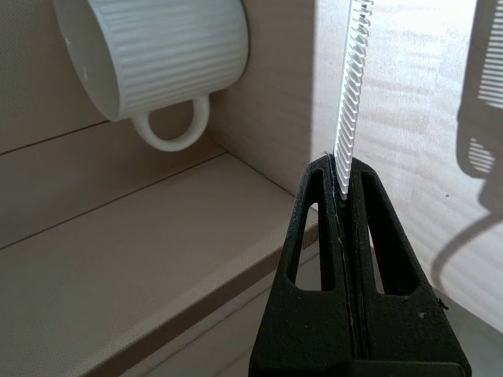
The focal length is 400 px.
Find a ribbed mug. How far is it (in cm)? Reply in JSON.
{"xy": [156, 36], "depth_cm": 23.3}
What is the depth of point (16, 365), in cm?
19.9
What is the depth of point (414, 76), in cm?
19.5
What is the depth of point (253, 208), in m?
0.304
